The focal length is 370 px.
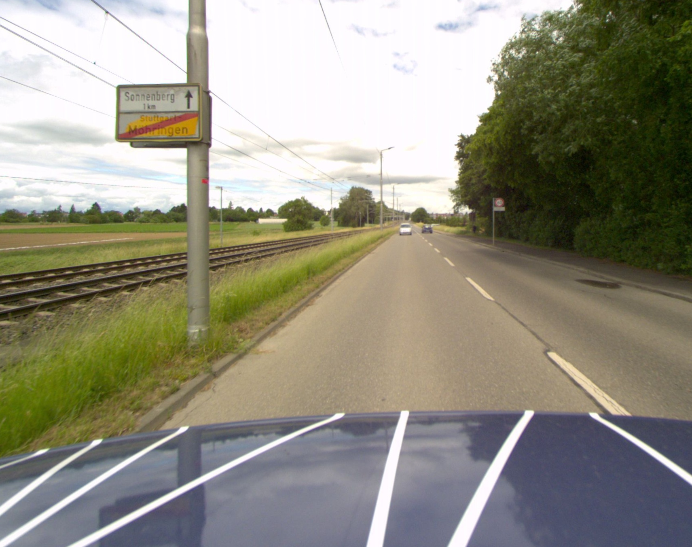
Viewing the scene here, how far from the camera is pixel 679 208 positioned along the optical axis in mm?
9462

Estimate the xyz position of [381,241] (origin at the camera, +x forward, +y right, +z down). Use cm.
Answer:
(3075, 320, -266)

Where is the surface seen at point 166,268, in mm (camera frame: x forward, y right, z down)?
(15927, -6856, -311)

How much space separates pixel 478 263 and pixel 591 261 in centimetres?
442

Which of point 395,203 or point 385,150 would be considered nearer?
point 385,150

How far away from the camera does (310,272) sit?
10228mm

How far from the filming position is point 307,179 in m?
37.2

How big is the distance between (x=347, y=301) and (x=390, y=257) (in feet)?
32.5

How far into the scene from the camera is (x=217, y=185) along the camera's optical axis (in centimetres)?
3329

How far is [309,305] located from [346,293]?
1.56 metres

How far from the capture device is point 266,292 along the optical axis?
743cm

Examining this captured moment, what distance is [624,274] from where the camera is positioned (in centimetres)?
1027

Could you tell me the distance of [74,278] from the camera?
13.0m

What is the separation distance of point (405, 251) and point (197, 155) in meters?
17.0

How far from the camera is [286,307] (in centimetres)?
760

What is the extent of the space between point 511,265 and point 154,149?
12.4m

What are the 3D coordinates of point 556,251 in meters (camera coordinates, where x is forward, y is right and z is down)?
(19.54, 12.14, -1.21)

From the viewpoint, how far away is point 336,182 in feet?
119

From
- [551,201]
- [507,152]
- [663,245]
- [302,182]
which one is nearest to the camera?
[663,245]

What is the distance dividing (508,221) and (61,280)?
2915 cm

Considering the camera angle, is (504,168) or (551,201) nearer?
(504,168)

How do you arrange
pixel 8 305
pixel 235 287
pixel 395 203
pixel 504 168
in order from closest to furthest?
1. pixel 235 287
2. pixel 8 305
3. pixel 504 168
4. pixel 395 203
